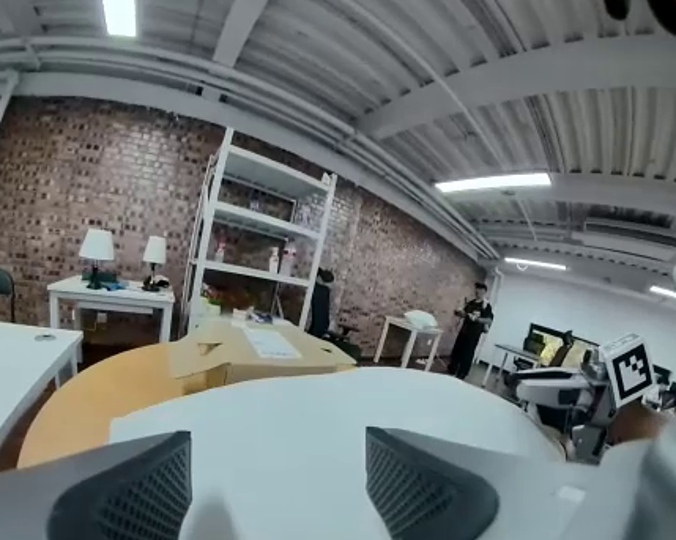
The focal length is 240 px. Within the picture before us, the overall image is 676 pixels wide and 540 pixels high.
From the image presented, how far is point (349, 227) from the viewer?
121.92 inches

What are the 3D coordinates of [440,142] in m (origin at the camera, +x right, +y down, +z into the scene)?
(1.245, -1.524, 2.767)

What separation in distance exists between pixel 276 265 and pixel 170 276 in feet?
3.288

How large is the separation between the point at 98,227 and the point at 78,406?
202.8cm

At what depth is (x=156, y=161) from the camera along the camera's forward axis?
170.2cm

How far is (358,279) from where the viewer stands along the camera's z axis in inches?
128.50

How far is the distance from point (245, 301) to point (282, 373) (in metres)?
1.428

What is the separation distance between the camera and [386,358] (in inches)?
150.38

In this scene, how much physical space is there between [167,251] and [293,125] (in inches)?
74.44

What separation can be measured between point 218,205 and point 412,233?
10.178ft

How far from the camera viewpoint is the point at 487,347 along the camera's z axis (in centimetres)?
538.4

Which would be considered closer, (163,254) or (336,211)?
(163,254)

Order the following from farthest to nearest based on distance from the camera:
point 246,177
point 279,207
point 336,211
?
1. point 336,211
2. point 279,207
3. point 246,177

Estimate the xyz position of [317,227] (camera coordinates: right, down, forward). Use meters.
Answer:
(-0.227, -0.494, 2.782)

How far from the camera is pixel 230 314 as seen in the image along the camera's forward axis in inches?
69.28

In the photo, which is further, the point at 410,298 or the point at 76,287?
the point at 410,298

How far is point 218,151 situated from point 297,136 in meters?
1.003

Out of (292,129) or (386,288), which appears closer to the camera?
(292,129)

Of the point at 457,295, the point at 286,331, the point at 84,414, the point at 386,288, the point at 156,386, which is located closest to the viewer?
the point at 84,414

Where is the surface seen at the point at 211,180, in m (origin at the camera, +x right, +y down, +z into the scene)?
(-1.087, -0.856, 1.938)

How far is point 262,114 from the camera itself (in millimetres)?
2277

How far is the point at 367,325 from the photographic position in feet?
11.375

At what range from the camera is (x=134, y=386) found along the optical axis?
367mm
